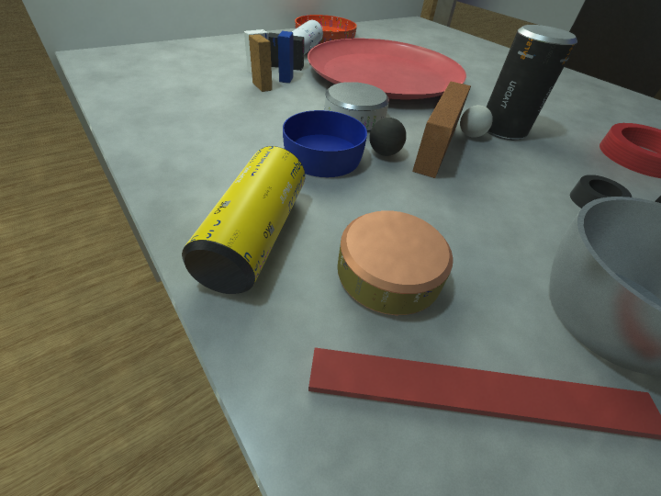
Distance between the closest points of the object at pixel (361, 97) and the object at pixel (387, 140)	1 inch
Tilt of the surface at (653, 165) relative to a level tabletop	90 degrees
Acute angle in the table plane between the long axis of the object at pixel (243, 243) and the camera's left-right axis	77 degrees
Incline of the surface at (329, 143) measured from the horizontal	0 degrees
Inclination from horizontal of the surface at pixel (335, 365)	0 degrees
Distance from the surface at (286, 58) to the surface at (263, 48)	2 inches
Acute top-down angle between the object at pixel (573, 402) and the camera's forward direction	88 degrees
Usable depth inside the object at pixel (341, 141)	1 inch
